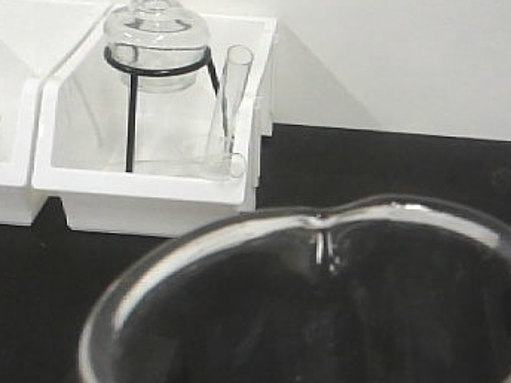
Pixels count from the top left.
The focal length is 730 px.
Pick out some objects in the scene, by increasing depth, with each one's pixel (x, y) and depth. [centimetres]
black metal ring stand: [134, 73], 55.1 cm
white plastic bin: [82, 138], 59.4 cm

